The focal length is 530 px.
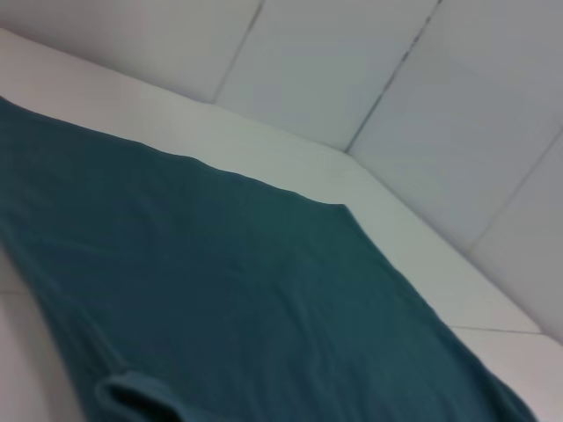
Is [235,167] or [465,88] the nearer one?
[235,167]

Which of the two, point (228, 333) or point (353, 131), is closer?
point (228, 333)

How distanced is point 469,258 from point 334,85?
1.418 feet

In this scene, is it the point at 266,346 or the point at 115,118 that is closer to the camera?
the point at 266,346

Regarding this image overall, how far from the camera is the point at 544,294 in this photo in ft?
2.904

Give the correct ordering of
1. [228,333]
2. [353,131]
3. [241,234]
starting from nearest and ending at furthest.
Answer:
[228,333] → [241,234] → [353,131]

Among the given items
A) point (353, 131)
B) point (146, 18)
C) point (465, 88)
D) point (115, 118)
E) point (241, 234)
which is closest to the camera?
point (241, 234)

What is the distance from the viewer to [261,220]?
0.632 metres

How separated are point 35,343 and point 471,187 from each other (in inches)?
33.93

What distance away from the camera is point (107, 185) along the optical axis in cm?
51.6

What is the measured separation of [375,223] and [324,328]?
41.6 centimetres

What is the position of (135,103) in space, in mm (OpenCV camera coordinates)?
(-202, -160, 771)

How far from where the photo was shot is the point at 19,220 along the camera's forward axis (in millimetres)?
405

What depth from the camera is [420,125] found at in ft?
3.613

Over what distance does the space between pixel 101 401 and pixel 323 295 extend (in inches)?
11.37

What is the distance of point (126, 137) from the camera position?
0.650 meters

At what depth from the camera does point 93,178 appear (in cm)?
51.5

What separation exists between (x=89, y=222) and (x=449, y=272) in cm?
61.3

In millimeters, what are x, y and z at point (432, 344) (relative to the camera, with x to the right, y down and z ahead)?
(169, 141, 585)

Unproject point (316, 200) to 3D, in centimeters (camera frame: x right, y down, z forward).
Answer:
(6.2, -2.1, 82.3)

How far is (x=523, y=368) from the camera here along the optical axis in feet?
2.246

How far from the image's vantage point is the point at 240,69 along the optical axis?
0.976m

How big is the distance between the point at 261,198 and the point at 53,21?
0.420 meters
